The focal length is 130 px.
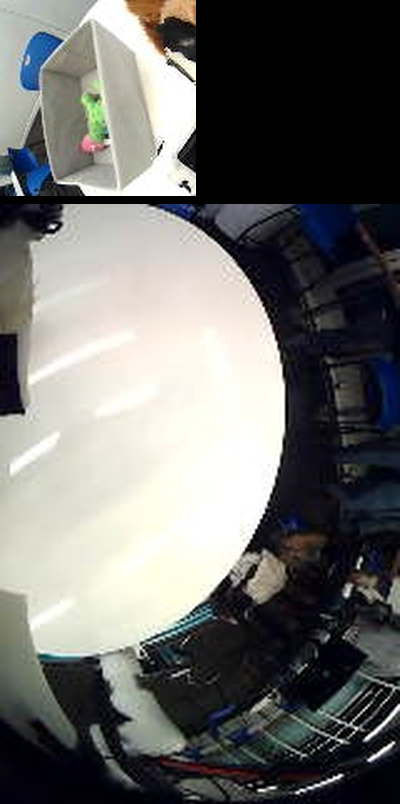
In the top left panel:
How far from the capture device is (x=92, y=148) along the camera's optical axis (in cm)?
34.6

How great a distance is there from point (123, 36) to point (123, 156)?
0.37 m

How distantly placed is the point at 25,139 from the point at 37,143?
92.54 inches

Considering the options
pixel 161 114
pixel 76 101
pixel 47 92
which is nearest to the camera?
pixel 161 114

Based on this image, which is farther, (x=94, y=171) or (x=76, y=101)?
(x=76, y=101)

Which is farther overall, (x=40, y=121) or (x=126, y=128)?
(x=40, y=121)

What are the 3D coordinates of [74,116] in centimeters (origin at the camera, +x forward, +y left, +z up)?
(42.3, 7.8, -5.8)

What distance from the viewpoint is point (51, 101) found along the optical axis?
384 mm

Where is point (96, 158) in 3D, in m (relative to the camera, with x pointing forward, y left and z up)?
(0.398, 0.013, -0.200)

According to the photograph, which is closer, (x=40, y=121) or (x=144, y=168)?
(x=144, y=168)

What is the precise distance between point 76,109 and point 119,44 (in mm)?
247

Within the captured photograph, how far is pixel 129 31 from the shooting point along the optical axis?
1.252 ft

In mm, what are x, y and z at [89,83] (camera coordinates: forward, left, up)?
(463, 30, 53)

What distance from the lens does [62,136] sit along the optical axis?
0.37 meters

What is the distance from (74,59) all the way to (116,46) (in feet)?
0.47

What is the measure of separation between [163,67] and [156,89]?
0.06 meters

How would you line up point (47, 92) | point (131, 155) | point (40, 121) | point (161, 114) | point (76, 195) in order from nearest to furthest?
point (131, 155) → point (161, 114) → point (47, 92) → point (76, 195) → point (40, 121)

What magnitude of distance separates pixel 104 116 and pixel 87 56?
0.18 meters

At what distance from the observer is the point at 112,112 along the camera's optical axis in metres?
0.19

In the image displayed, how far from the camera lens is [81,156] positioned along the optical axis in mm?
380

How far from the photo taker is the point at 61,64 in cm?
39.2

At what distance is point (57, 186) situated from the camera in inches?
87.72

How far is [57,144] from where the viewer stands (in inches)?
13.65
